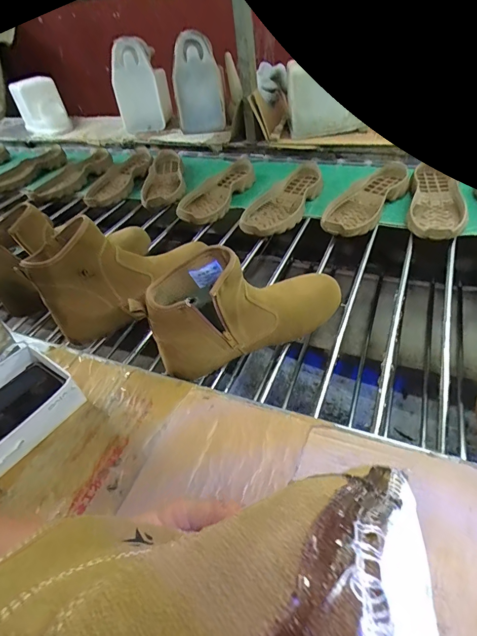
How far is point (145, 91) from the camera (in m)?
1.185
